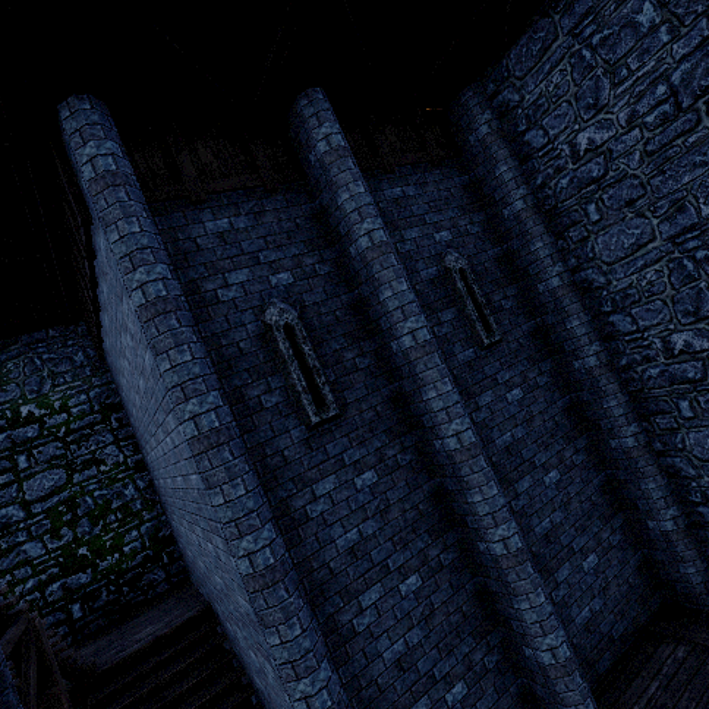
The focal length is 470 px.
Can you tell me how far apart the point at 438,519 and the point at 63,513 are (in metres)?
8.91

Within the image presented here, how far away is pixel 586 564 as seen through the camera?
7.75m

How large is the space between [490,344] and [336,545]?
13.4 ft

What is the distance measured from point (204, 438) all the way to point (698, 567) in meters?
8.24

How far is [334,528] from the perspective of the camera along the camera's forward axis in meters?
6.05

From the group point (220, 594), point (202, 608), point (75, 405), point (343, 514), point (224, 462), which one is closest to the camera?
point (224, 462)

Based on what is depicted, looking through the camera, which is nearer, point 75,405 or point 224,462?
point 224,462

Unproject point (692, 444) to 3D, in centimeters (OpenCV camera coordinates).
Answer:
(537, 142, 741)

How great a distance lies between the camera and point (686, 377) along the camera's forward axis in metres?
7.14

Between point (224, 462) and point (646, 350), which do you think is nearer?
point (224, 462)

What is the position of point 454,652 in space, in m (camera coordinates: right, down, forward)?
(1.35, 3.99, 6.36)

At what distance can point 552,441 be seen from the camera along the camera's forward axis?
8089mm

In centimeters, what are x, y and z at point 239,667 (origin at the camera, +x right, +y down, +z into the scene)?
(-189, 514, 786)

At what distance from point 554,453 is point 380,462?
3419 mm

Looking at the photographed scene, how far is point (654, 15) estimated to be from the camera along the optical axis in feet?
19.7

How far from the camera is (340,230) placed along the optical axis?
682 centimetres

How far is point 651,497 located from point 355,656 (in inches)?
221

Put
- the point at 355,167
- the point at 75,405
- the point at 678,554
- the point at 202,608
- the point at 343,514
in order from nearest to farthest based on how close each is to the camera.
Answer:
1. the point at 343,514
2. the point at 355,167
3. the point at 678,554
4. the point at 202,608
5. the point at 75,405

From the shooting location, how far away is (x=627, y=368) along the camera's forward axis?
7864mm

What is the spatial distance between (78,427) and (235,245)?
7.72 m

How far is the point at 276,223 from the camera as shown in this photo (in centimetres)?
675

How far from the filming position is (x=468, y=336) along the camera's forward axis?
7826 millimetres

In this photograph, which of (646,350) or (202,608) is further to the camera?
(202,608)
